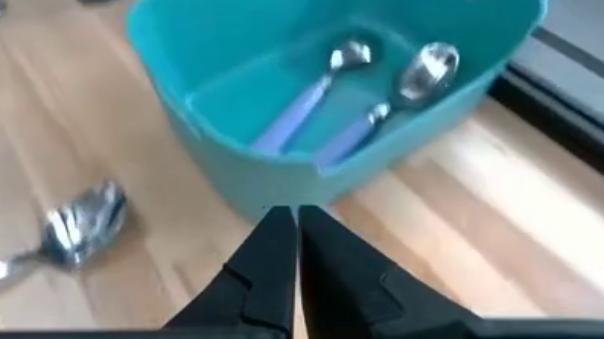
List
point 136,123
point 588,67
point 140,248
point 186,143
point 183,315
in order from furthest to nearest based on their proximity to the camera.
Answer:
point 588,67 > point 136,123 > point 186,143 > point 140,248 > point 183,315

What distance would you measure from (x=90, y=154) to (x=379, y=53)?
207mm

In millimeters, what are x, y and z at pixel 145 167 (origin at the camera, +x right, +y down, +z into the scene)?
(-94, -1, 287)

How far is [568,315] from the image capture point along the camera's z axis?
24.8 cm

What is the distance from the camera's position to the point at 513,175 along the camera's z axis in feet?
0.978

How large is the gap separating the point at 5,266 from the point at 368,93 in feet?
0.779

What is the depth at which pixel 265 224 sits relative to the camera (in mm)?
93

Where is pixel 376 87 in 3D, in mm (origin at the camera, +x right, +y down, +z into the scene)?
(49, -55, 334)

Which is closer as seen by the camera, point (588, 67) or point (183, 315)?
point (183, 315)

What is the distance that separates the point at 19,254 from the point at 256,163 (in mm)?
146

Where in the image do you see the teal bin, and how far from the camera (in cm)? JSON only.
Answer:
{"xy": [332, 119], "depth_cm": 31.5}

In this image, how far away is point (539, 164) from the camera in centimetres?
30.4

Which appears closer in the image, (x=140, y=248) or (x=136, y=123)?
(x=140, y=248)

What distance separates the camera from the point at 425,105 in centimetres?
32.5

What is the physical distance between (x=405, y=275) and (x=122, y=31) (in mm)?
350

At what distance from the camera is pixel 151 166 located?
0.288 metres

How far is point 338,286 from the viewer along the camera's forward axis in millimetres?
71

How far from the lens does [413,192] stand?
287mm
